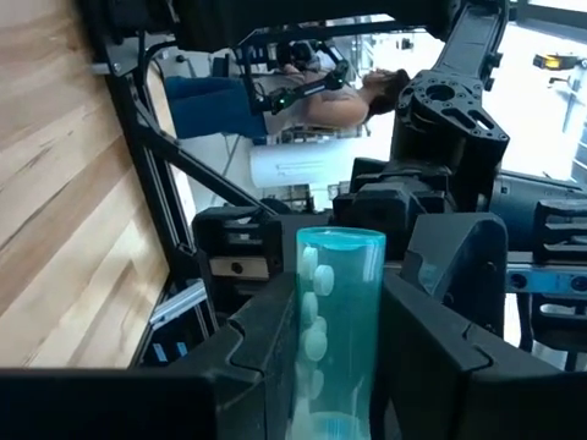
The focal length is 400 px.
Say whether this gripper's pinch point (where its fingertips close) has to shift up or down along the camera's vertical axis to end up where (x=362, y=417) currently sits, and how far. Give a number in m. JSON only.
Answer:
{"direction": "down", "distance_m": 0.026}

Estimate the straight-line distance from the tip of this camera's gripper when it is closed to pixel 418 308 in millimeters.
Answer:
31

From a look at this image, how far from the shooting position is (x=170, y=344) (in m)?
0.695

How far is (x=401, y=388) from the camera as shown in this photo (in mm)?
83

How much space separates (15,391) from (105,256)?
0.454 m

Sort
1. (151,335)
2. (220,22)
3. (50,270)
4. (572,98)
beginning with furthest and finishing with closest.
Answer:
(572,98)
(151,335)
(220,22)
(50,270)

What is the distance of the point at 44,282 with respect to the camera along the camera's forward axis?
34.8 centimetres

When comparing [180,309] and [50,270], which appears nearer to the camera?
[50,270]

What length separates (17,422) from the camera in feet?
0.117

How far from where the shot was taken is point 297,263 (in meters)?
0.094

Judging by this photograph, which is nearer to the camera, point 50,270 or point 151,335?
point 50,270

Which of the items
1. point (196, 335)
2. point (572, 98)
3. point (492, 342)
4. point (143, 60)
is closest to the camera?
point (492, 342)

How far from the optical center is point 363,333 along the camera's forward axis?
0.295ft

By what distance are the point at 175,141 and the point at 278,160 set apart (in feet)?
11.188

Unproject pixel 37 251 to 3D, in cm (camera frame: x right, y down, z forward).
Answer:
(-21.9, 2.7, 34.3)

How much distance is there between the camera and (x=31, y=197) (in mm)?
342

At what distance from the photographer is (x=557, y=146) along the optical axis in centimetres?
280.5

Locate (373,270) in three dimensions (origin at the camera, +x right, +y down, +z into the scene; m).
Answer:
(0.018, 0.012, 0.090)

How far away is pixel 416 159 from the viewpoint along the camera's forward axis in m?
0.220

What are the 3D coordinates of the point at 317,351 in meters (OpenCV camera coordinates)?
(0.005, 0.030, 0.090)

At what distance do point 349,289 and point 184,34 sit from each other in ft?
1.504

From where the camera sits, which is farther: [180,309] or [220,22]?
[180,309]

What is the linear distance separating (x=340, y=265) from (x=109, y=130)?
0.472 meters

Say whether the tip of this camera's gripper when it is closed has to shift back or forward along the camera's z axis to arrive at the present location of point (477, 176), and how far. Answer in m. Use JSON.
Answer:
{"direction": "forward", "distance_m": 0.093}

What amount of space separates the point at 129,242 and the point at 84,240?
3.75 inches

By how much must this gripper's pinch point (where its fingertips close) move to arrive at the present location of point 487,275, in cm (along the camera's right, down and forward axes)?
(5.5, 0.0, 2.9)

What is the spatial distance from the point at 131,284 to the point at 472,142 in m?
0.439
